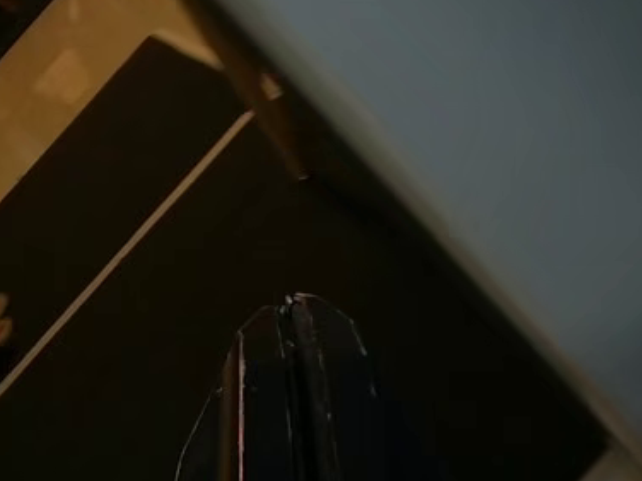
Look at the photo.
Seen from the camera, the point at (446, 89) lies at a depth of 17 cm.
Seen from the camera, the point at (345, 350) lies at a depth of 9 cm.
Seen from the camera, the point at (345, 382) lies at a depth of 8 cm.
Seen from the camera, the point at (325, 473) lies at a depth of 7 cm.
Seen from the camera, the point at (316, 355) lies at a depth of 9 cm.
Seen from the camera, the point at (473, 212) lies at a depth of 20 cm.
